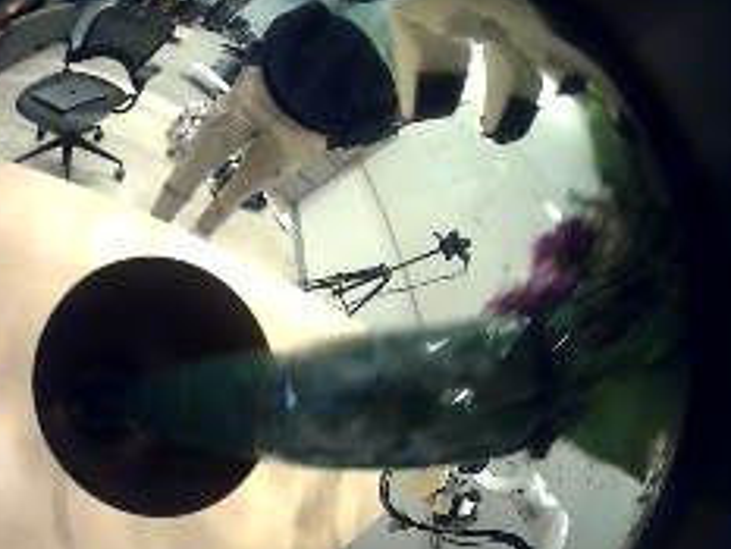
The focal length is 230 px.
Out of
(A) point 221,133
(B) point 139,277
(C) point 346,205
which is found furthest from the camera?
(C) point 346,205

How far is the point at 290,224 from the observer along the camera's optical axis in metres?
2.39

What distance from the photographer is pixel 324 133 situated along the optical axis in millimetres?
810

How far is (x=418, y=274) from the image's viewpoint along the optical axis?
145.4 cm

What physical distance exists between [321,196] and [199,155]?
5.227 feet

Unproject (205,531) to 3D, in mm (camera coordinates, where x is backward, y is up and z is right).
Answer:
(-139, -342, -171)

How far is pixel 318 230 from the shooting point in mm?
2172

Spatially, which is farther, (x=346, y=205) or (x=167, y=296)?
(x=346, y=205)

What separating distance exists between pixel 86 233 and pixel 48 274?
82mm

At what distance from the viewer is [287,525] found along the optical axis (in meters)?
0.26

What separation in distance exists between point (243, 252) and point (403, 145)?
64.04 inches

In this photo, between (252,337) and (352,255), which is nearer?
(252,337)

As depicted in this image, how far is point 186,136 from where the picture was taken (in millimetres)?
1363

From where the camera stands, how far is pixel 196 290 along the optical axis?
94mm

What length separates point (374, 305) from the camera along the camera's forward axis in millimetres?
1455

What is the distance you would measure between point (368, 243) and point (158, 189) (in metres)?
1.52

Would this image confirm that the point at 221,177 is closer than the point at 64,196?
No

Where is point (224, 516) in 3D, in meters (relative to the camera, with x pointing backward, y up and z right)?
(-0.176, -0.341, -0.161)

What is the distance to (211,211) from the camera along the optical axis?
106.6 cm

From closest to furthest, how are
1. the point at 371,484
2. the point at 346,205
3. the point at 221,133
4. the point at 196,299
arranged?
1. the point at 196,299
2. the point at 371,484
3. the point at 221,133
4. the point at 346,205

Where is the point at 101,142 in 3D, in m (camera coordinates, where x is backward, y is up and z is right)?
(-0.822, 1.053, -1.515)

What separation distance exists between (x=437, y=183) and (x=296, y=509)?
6.264ft

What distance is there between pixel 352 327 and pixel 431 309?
1.913 feet
